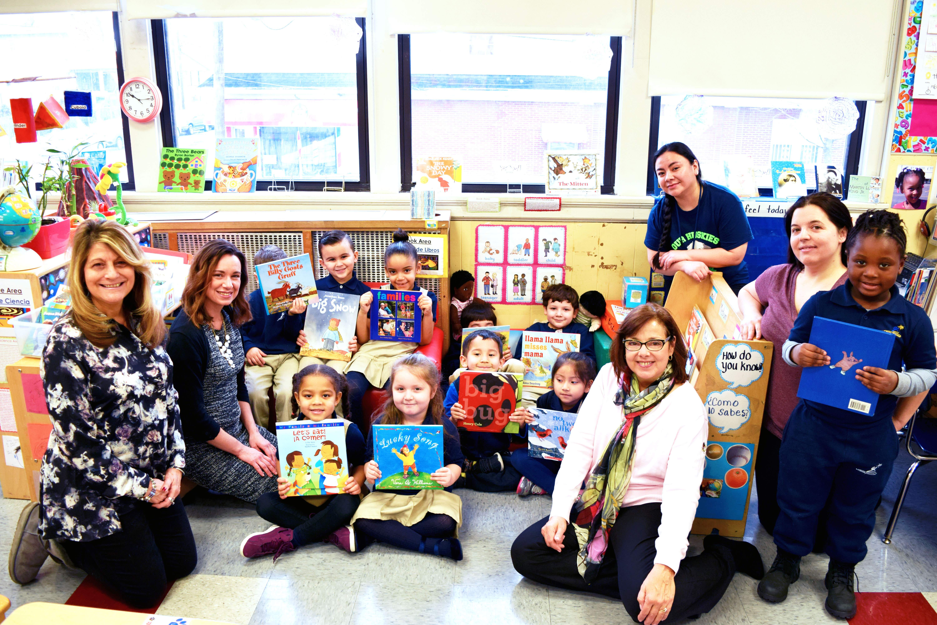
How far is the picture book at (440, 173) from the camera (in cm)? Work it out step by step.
Edges: (413, 176), (461, 176)
Physical span ~ 30.7 cm
Apparent span = 461 - 413 = 48 px
Focal length ~ 650 px
Depth = focal length * physical span / apparent span = 650 * 30.7 / 48 = 415.7 cm
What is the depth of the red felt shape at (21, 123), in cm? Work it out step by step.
Edges: (20, 98), (26, 142)
Physical span ~ 21.8 cm
Apparent span = sqrt((26 - 20)**2 + (142 - 98)**2) = 44 px
Depth = focal length * physical span / apparent span = 650 * 21.8 / 44 = 322.0 cm
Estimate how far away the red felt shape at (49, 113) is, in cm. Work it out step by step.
Edges: (34, 117), (69, 117)
Physical span ~ 17.6 cm
Apparent span = 69 - 34 = 35 px
Depth = focal length * physical span / apparent span = 650 * 17.6 / 35 = 326.9 cm
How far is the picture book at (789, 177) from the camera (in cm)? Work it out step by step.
Edges: (789, 161), (789, 197)
Physical span ~ 22.6 cm
Apparent span = 197 - 161 = 36 px
Depth = focal length * physical span / apparent span = 650 * 22.6 / 36 = 408.1 cm
